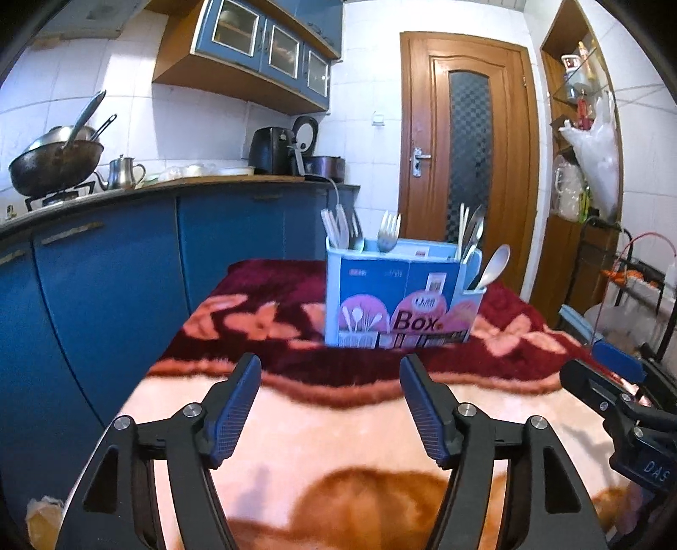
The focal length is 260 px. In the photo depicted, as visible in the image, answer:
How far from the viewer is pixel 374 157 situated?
1464 mm

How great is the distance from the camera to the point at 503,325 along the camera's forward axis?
35.3cm

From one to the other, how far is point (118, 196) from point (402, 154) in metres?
1.45

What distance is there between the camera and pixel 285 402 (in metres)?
0.20

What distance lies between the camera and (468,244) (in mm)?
300

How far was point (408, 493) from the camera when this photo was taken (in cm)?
12.4

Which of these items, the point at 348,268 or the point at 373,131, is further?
the point at 373,131

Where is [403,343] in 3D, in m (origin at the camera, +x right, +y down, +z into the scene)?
(0.080, 0.061, 0.285)

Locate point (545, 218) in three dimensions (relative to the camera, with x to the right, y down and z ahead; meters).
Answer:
(1.211, -0.403, 1.084)

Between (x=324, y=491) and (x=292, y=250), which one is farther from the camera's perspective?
(x=292, y=250)

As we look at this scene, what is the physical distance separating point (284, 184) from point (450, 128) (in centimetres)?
105.8

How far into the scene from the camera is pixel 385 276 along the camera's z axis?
0.24 m

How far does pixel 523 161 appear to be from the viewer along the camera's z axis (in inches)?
42.44

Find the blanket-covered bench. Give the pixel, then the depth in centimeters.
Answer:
[339, 423], 18.4 centimeters

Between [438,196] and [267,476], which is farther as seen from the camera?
[438,196]

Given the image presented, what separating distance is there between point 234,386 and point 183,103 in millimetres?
1335

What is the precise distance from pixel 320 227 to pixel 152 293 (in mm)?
890

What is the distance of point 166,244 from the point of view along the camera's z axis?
53.8 centimetres
